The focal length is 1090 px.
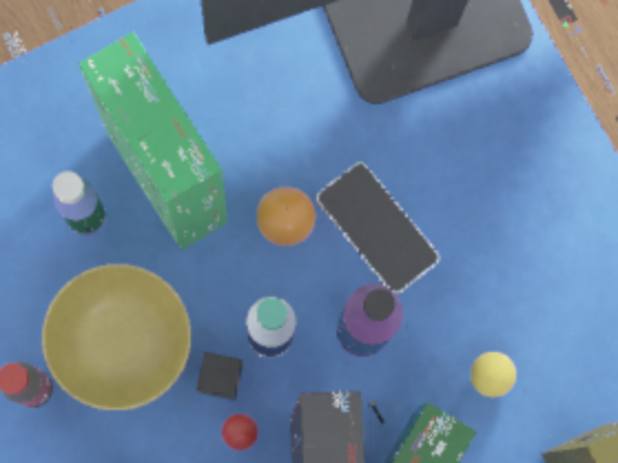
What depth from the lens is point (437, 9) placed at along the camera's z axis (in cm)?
122.6

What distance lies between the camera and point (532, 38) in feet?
4.266

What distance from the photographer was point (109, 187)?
4.078 ft

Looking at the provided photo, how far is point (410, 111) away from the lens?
1281 mm

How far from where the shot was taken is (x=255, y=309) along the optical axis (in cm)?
108.9

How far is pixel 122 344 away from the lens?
3.926ft

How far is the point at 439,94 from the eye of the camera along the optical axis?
128.8 cm

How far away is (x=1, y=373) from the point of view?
108.1 centimetres
